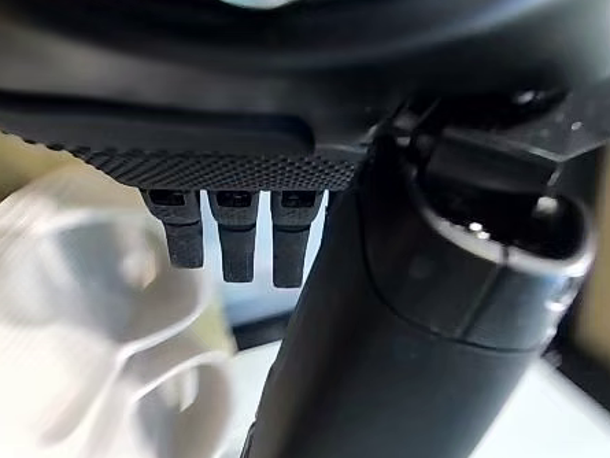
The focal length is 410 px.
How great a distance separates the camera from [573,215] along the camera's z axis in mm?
60

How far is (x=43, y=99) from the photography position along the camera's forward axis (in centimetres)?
5.6

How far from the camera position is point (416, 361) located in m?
0.06

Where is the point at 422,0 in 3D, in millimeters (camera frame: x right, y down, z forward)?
(12, -24, 49)

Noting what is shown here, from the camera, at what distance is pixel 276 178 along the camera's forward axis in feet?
0.27

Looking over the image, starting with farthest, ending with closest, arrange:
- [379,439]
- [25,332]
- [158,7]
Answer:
1. [25,332]
2. [379,439]
3. [158,7]

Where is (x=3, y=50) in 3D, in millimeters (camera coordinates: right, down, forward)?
(-36, -21, 50)

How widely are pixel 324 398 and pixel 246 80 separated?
0.05m

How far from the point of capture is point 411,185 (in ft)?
0.18

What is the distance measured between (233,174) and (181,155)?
0.01m

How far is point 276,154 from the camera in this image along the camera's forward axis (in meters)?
0.07

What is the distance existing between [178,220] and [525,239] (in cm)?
9.6

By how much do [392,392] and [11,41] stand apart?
69 mm

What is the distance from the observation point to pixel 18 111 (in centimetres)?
5.6

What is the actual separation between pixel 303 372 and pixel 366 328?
0.02m

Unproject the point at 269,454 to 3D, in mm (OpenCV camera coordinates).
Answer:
(-7, 46, 80)

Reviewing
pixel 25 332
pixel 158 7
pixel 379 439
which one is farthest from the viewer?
pixel 25 332

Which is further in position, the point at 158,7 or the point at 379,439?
the point at 379,439

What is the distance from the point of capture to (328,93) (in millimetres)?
55

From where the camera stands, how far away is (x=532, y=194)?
58mm

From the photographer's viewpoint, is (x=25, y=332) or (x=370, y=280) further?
(x=25, y=332)

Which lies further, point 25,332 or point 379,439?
point 25,332
